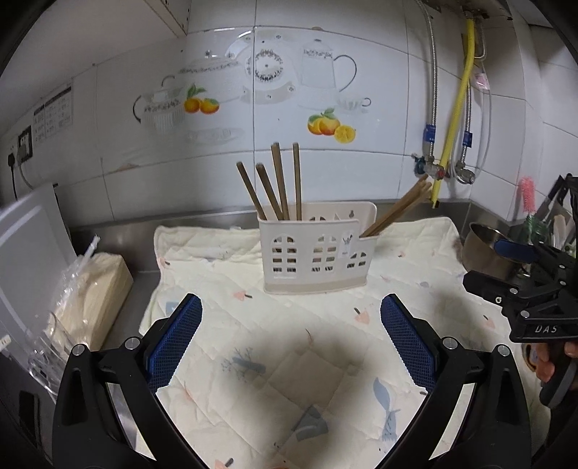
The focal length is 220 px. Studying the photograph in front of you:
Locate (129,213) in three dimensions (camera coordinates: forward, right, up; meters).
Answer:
(0.386, -0.349, 0.042)

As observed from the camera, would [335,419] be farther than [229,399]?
No

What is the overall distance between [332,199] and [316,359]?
1.045ft

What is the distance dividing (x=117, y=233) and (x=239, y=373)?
1.240 feet

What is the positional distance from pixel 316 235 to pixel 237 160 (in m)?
0.20

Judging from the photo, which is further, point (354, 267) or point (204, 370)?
point (354, 267)

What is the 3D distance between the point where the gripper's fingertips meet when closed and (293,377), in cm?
18.7

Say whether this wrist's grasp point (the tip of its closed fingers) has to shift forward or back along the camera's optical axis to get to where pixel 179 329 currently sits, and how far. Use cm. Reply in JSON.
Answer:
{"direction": "back", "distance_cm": 4.7}

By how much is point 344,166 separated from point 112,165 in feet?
1.58

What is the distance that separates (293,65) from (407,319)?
0.42m

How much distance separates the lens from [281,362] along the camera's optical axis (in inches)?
10.35

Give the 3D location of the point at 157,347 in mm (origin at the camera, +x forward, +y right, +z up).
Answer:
(65, -51, -44)

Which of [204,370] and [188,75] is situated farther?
[188,75]

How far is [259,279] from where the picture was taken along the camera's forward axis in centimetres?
40.7

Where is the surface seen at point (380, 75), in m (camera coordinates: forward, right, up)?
(0.346, 0.183, 0.326)

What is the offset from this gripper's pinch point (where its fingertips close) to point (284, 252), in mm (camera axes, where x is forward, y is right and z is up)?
(208, -11, 5)

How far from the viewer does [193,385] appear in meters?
0.21

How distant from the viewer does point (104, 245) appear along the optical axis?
1.222ft

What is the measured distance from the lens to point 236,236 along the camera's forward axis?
0.41m

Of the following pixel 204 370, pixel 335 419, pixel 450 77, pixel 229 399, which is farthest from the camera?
pixel 450 77

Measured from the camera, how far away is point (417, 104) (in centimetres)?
38.6

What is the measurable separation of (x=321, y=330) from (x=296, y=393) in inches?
4.29

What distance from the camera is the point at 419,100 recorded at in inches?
15.01

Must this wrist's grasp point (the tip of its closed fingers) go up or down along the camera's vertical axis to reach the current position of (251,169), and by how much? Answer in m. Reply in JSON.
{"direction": "up", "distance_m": 0.154}

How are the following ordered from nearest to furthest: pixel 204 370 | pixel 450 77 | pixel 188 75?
pixel 204 370, pixel 188 75, pixel 450 77

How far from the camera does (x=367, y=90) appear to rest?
1.184ft

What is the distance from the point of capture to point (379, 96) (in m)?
0.37
